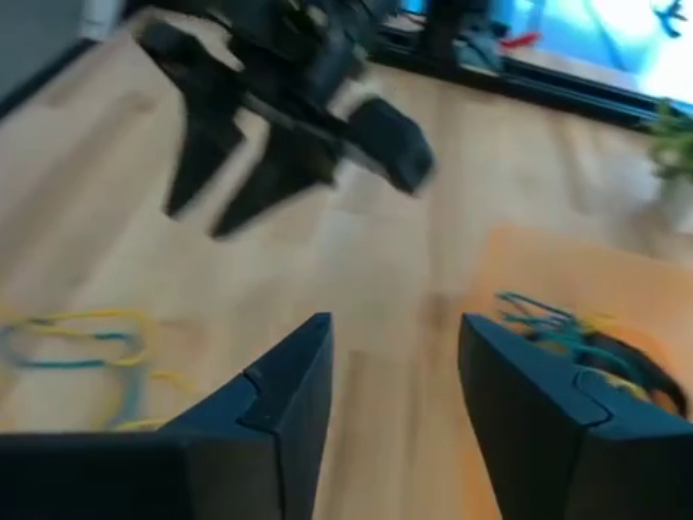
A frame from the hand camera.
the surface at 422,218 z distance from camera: 40.9 centimetres
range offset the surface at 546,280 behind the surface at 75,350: 7.1 centimetres
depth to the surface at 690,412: 31.2 centimetres
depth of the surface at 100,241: 33.2 centimetres
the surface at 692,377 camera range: 34.3 centimetres
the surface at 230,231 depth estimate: 26.0 centimetres
